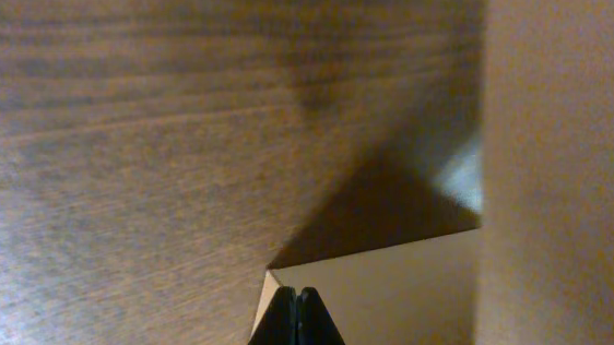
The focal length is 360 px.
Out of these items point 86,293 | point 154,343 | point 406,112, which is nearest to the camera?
point 86,293

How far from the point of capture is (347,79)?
134 mm

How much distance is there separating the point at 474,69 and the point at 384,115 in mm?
59

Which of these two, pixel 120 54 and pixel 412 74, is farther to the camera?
pixel 412 74

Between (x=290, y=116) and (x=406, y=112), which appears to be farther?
(x=406, y=112)

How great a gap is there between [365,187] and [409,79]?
5.1 cm

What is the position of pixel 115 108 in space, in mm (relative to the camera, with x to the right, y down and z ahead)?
(-52, -17, 94)

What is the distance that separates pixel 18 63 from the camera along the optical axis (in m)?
0.080

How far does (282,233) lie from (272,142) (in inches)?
1.65

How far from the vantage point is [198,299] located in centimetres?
13.8

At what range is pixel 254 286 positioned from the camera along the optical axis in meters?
0.153

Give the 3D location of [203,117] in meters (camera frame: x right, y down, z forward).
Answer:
(-0.032, -0.017, 0.109)

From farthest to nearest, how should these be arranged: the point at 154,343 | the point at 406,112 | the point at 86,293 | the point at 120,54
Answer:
the point at 406,112
the point at 154,343
the point at 86,293
the point at 120,54

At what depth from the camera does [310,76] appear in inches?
4.88

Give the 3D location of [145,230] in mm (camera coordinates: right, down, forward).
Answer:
(-52, 19, 114)

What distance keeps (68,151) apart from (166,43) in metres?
0.039

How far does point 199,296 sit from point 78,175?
6.7 cm

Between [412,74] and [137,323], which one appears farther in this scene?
[412,74]

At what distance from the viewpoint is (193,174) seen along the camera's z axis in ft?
0.378

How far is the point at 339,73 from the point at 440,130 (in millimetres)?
75

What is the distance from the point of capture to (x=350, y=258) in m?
0.180

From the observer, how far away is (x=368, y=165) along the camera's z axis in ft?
0.525

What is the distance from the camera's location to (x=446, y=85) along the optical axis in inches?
6.56
